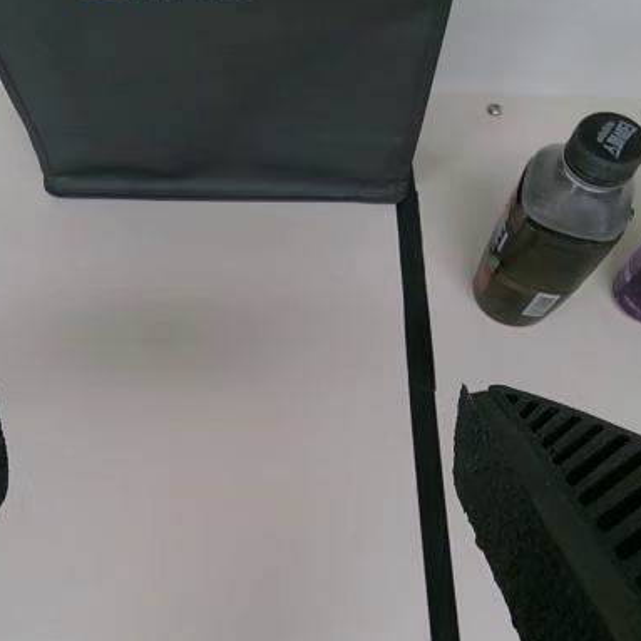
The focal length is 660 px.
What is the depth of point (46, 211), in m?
0.535
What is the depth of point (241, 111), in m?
0.464
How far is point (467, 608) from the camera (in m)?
0.410
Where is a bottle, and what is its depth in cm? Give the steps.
Position in the image: (568, 213)
Edges: (512, 194), (614, 245)
Span in pixels = √((614 − 512)² + (245 − 194)²) = 114 px
Actual span ≈ 6.7 cm
Depth = focal length × actual span ÷ span in pixels = 660 × 6.7 ÷ 114 = 38.8 cm
